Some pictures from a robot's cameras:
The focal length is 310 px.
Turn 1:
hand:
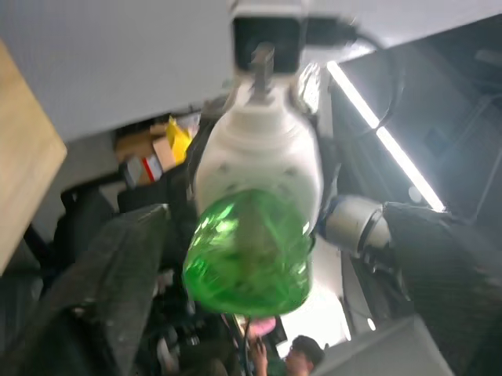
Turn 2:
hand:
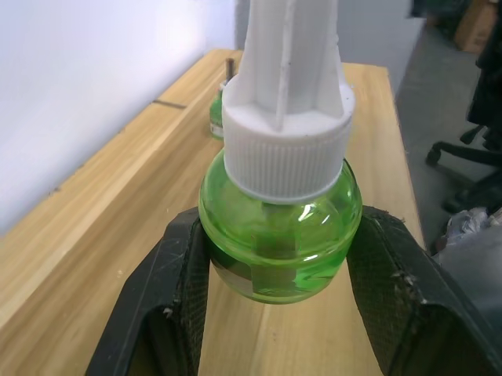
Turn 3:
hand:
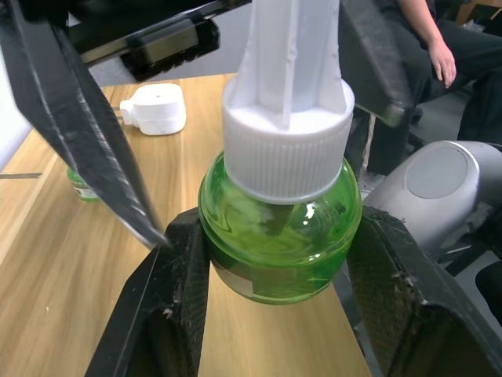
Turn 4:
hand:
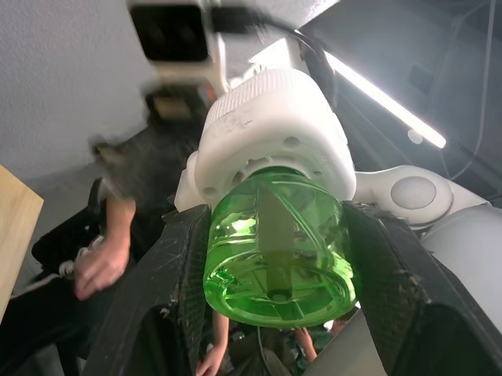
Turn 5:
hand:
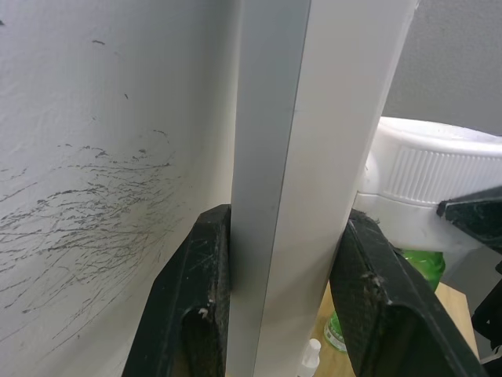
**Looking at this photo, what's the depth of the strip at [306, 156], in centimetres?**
~6.2 centimeters.

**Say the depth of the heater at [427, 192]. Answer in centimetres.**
~9.2 centimeters.

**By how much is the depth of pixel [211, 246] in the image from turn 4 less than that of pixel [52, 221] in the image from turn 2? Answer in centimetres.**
14.6 centimeters.

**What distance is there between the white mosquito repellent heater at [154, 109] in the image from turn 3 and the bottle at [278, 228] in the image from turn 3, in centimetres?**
~32.9 centimeters.

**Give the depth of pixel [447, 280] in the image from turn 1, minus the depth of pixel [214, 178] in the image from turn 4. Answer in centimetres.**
-3.8 centimeters.

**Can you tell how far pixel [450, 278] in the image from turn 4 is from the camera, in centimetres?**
~6.4 centimeters.

